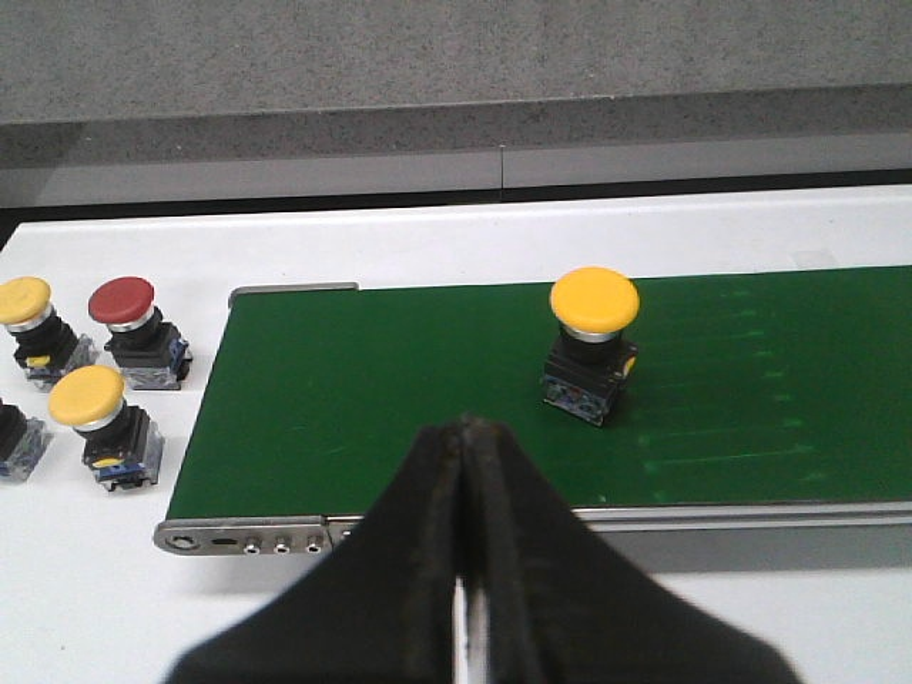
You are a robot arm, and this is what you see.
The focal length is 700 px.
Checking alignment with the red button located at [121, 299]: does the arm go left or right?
left
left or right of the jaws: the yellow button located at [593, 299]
right
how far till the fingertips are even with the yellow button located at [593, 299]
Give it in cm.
20.6 cm
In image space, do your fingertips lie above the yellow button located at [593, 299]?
no
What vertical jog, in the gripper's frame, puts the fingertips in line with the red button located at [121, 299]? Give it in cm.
down 6.8 cm
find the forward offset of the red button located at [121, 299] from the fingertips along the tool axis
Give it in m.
0.302 m
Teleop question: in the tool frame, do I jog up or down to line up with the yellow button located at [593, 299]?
down
